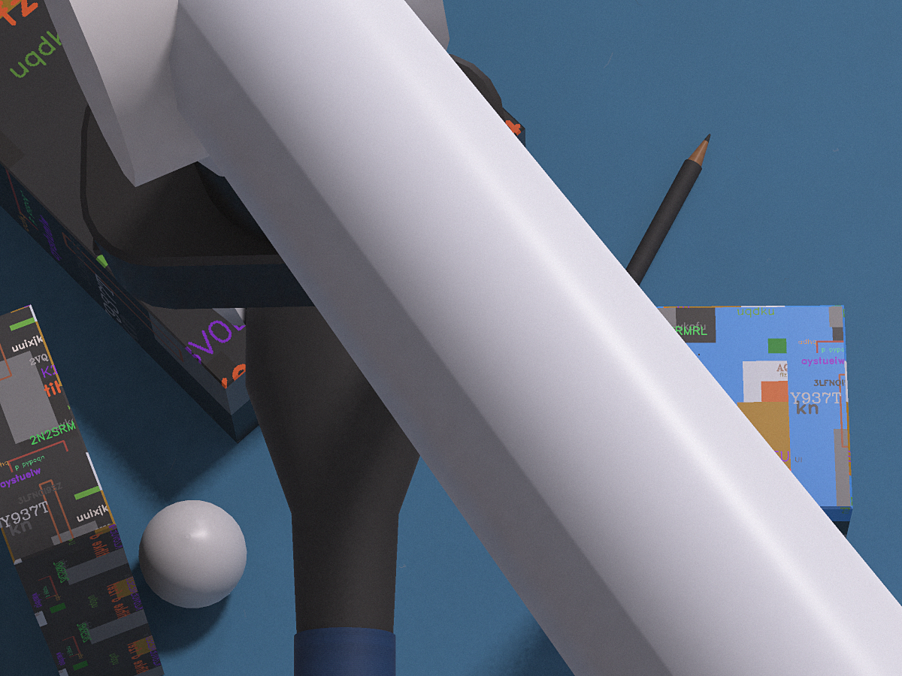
The photo places the pen at (667, 213) at a depth of 151 centimetres.
The distance from the camera to the point at (621, 256) is 151 centimetres.
From where the picture was taken, the ball at (192, 553) is about 142 centimetres away.
